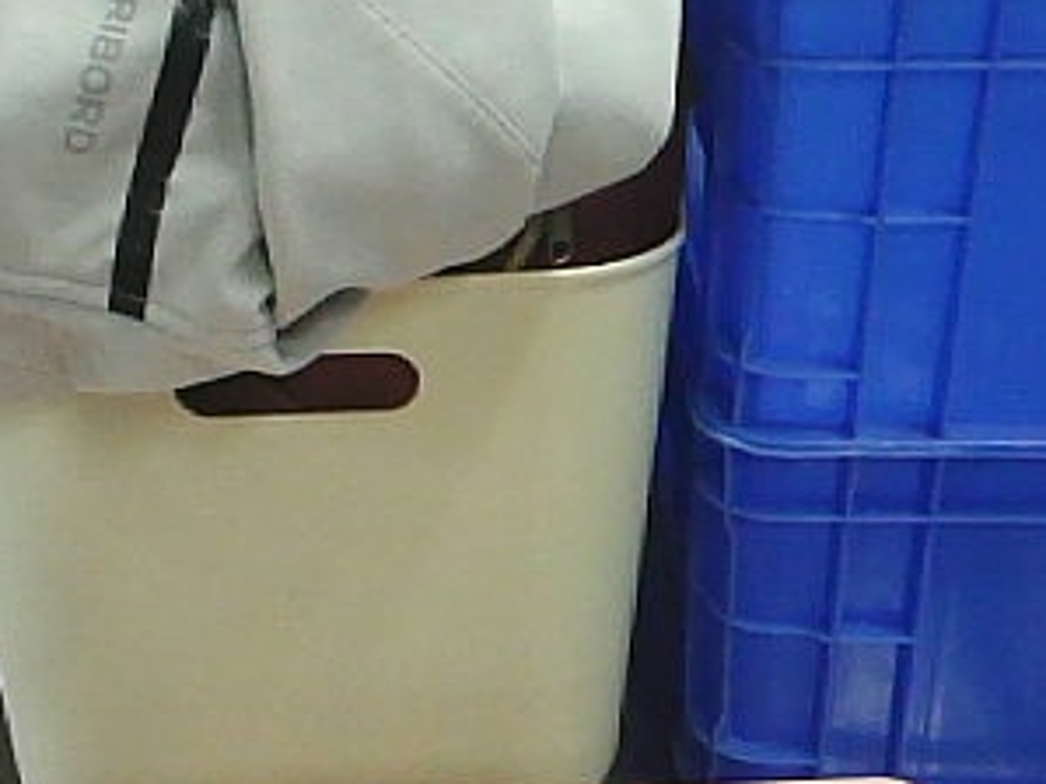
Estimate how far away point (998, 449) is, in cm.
57.4
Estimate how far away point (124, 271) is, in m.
0.43
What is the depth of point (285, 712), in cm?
60.5
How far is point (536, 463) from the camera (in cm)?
56.5
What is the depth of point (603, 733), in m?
0.64
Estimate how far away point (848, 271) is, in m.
0.55
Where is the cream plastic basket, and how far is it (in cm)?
(449, 589), 58.6 cm
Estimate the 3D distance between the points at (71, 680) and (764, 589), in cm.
24.4
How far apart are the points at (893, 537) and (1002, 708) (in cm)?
9.1
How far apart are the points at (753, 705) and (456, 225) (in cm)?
25.6
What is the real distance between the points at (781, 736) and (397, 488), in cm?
18.2
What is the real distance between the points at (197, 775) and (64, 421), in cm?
14.7
